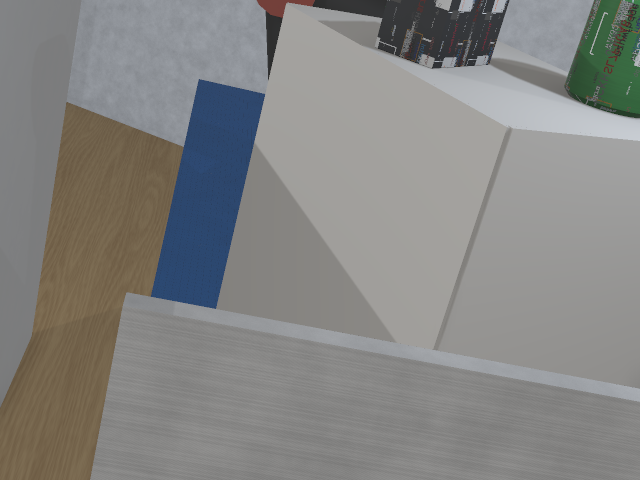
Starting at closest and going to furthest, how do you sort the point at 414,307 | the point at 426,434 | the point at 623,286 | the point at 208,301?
the point at 426,434, the point at 414,307, the point at 623,286, the point at 208,301

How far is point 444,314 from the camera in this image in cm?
80.6

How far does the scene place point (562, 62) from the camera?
4.10 m

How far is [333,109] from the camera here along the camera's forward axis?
0.96m

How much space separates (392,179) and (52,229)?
117.66 inches

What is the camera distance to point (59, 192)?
399.6cm

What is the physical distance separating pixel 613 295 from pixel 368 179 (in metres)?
0.26

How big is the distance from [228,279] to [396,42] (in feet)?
1.29

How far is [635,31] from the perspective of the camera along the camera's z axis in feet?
2.89

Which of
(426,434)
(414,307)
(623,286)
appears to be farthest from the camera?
(623,286)

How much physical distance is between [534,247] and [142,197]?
3498 mm

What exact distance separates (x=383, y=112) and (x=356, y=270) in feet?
0.51

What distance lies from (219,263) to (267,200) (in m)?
0.49

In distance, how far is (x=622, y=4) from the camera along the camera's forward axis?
2.888ft

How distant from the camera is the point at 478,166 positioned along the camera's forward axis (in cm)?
77.1

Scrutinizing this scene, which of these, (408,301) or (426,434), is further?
(408,301)

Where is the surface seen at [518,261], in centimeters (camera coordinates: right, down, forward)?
(17.2, 1.9, 81.5)

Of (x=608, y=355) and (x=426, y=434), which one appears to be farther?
(x=608, y=355)

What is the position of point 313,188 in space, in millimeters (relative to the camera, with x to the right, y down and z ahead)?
(-7, -54, 990)

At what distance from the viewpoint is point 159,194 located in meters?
4.25

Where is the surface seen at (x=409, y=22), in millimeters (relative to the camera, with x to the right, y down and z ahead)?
(85, -207, 898)

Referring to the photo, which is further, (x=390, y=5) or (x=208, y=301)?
(x=208, y=301)

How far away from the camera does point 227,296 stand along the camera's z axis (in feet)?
3.81
